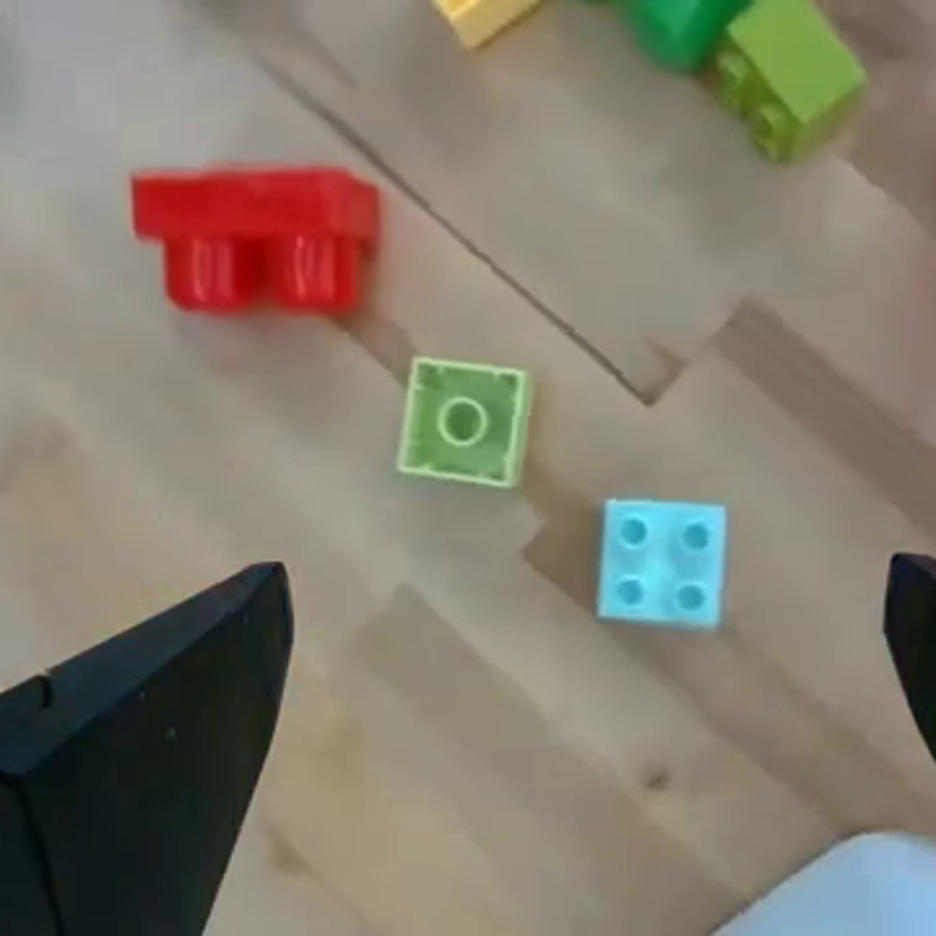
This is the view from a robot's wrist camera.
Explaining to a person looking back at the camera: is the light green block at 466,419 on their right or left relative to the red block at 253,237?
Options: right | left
left
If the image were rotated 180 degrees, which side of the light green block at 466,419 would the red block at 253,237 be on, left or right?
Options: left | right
right
